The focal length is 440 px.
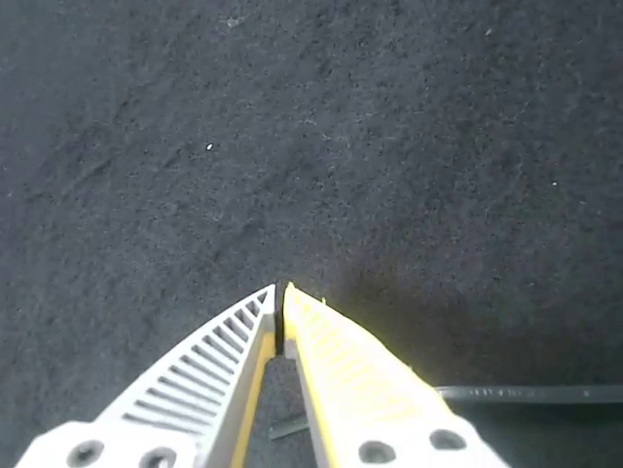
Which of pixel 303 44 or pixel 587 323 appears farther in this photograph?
pixel 303 44

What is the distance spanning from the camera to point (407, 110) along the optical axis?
153 mm

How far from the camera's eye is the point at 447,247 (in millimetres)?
142

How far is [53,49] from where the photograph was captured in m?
0.193

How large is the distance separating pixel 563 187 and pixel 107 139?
0.166 metres

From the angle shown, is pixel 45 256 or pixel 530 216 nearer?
pixel 530 216

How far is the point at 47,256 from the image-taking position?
0.575ft

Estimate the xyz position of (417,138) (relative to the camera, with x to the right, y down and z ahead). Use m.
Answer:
(0.039, -0.031, 0.150)

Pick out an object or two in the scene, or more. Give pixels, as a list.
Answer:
- black cable (530, 392)

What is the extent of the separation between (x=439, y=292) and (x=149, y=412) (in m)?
0.094

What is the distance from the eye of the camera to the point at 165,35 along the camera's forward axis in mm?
181

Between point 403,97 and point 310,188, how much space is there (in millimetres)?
45

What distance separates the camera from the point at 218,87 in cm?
17.1

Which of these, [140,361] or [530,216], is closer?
[530,216]

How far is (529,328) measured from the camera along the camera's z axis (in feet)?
0.435

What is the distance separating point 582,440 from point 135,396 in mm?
121

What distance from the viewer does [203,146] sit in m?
0.168

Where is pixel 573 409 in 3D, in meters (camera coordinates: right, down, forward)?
(0.078, 0.051, 0.126)
